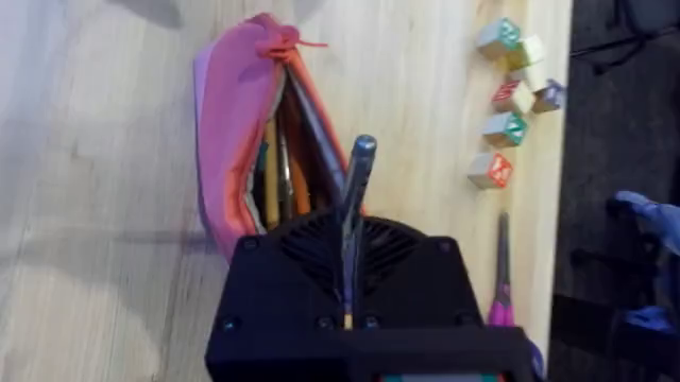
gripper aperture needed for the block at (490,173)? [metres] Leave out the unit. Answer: 0.045
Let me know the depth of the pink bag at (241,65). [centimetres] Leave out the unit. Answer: 26.1
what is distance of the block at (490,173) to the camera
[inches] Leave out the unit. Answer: 16.2
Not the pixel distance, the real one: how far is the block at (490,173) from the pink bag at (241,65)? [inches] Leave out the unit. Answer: 10.9
